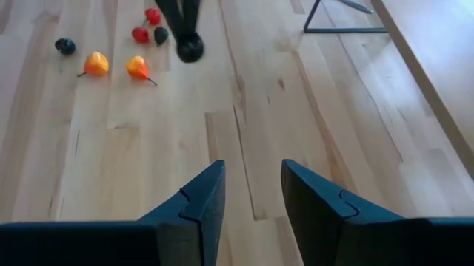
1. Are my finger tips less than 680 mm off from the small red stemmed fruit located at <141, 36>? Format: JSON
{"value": true}
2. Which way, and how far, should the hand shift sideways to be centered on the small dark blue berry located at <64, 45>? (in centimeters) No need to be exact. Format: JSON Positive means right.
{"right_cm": -26}
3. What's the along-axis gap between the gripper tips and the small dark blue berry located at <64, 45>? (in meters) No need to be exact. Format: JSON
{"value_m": 0.28}
